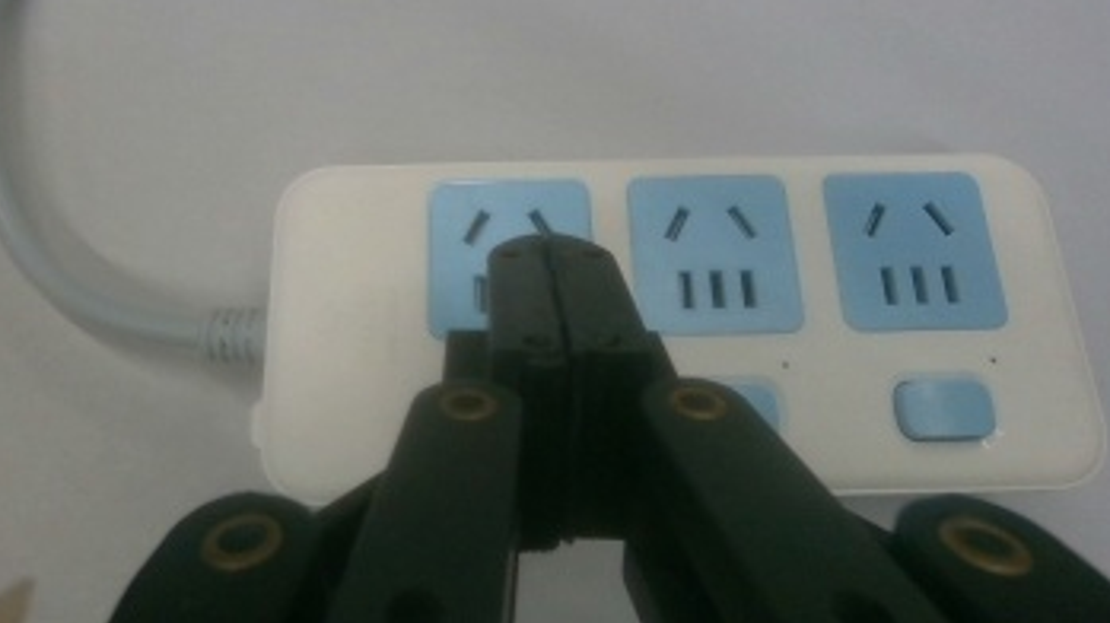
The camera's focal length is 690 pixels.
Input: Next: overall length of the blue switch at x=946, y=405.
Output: About 1.9 centimetres.
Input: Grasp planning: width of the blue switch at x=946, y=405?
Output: About 1.2 centimetres.
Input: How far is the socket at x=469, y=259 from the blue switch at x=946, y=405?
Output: About 9.7 centimetres.
